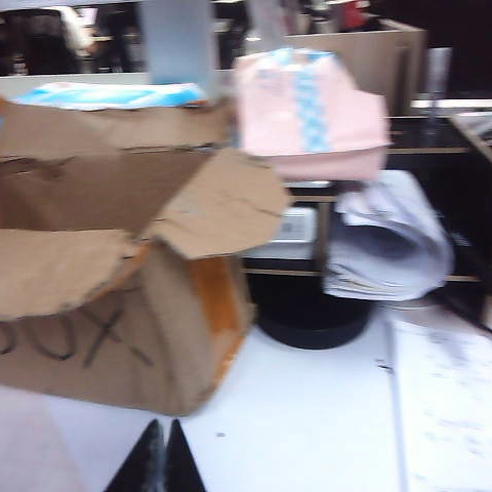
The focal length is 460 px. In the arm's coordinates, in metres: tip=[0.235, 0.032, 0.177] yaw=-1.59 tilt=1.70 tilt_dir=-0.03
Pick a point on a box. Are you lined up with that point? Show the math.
Box: pixel (74, 277)
Going straight down, the gripper lands: below the picture
Error right in the picture ≈ -0.056 m
Error up in the picture ≈ 0.113 m
Picture right, in the arm's axes = (cos(yaw), sin(yaw)) = (cos(-1.59), sin(-1.59)) = (-0.019, -1.000)
Picture up, in the arm's axes = (-sin(yaw), cos(yaw)) = (1.000, -0.019)
Move = error right × picture right + error up × picture up = -0.056 × (-0.019, -1.000) + 0.113 × (1.000, -0.019) = (0.114, 0.054) m
Target = tip + move = (0.235, 0.032) + (0.114, 0.054) = (0.349, 0.086) m
Distance to move = √(0.114² + 0.054²) = 0.126 m
Lined up (within 0.02 m)? 0.126 ≥ 0.02, so no
